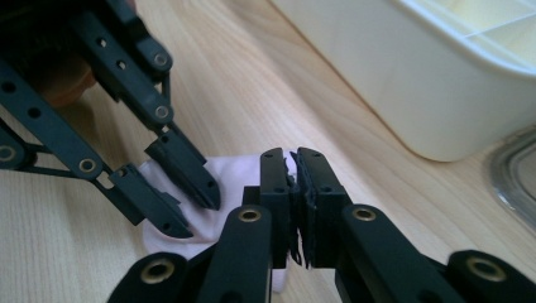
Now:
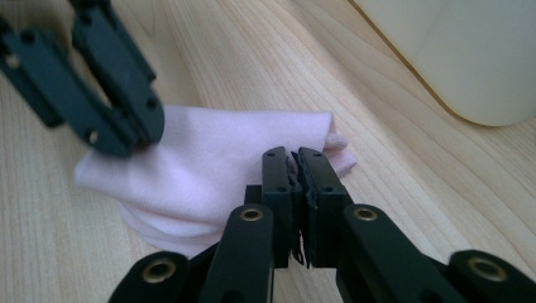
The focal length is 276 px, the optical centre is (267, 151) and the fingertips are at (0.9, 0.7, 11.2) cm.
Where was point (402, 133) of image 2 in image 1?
[370, 170]
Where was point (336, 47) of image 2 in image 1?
[313, 98]
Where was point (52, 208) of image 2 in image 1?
[75, 252]
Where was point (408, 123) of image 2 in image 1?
[375, 161]
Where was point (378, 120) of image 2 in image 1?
[350, 160]
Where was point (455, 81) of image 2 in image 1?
[410, 126]
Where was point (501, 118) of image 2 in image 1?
[449, 155]
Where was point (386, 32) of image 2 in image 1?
[353, 84]
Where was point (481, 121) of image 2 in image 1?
[435, 158]
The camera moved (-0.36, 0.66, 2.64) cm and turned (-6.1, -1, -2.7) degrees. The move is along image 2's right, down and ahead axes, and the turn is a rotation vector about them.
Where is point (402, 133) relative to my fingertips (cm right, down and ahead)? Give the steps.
Match in image 1: (370, 170)
Lens distortion: small
Corrected for the turn = (370, 170) rotated by (6.1, 1, 2.7) degrees = (375, 146)
Parallax in x = 375 - 402 = -27 px
Pixels from centre = 375 - 267 = 108 px
Depth = (focal length * move right - pixels from centre * move ahead) / parallax = (276 * (-0.36) - 108 * 2.64) / (-27) = (-99.36 - 285.12) / (-27) = -384.48 / (-27) = 14.2 cm
Right of the camera = (x - centre x) * depth / focal length = (402 - 267) * 14.2 / 276 = 6.9 cm
Down from the camera = (y - centre y) * depth / focal length = (133 - 151) * 14.2 / 276 = -0.9 cm
Offset = (right, down, depth) - fingertips = (6.9, -0.9, 14.2) - (0.9, 0.7, 11.2) = (6.0, -1.6, 3.0) cm
Is that point where the fingertips would close? no
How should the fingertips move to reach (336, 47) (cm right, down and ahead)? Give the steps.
Match in image 1: (313, 98)
Lens distortion: small
Corrected for the turn = (313, 98) rotated by (6.1, 1, 2.7) degrees = (322, 69)
Parallax in y = 69 - 47 = 22 px
Pixels from centre = 69 - 151 = -82 px
Depth = (focal length * move down - pixels from centre * move ahead) / parallax = (276 * 0.66 - (-82) * 2.64) / 22 = (182.16 - (-216.48)) / 22 = 398.64 / 22 = 18.1 cm
Right of the camera = (x - centre x) * depth / focal length = (336 - 267) * 18.1 / 276 = 4.5 cm
Down from the camera = (y - centre y) * depth / focal length = (47 - 151) * 18.1 / 276 = -6.8 cm
Offset = (right, down, depth) - fingertips = (4.5, -6.8, 18.1) - (0.9, 0.7, 11.2) = (3.6, -7.5, 6.9) cm
Is that point where the fingertips would close? no
